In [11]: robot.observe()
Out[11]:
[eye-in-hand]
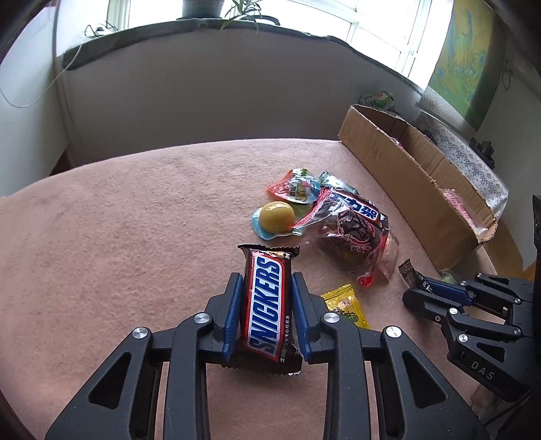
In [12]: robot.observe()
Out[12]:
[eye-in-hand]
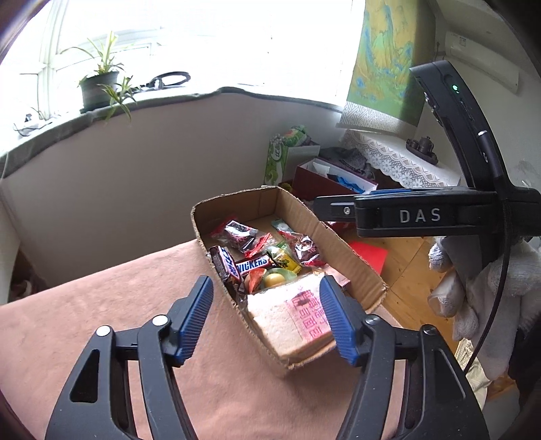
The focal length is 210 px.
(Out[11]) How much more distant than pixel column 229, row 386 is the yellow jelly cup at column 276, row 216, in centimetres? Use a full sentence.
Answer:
The distance from the camera to the yellow jelly cup at column 276, row 216 exceeds that to pixel column 229, row 386 by 6.5 centimeters.
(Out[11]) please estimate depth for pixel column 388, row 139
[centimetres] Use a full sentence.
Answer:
Pixel column 388, row 139 appears at a camera distance of 19.7 centimeters.
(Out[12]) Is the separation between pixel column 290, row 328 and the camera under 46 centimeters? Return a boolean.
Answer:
true
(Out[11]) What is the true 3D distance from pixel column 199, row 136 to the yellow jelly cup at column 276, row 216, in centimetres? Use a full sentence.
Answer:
The distance of pixel column 199, row 136 from the yellow jelly cup at column 276, row 216 is about 59.8 centimeters.
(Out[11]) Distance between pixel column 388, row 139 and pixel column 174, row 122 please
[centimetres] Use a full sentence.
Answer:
The distance of pixel column 388, row 139 from pixel column 174, row 122 is about 59.9 centimeters.
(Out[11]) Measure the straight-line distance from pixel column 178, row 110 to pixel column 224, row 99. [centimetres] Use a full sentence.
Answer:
The actual distance between pixel column 178, row 110 and pixel column 224, row 99 is close to 14.5 centimeters.
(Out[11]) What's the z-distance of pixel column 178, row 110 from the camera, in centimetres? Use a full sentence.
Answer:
The depth of pixel column 178, row 110 is 52.6 centimeters.
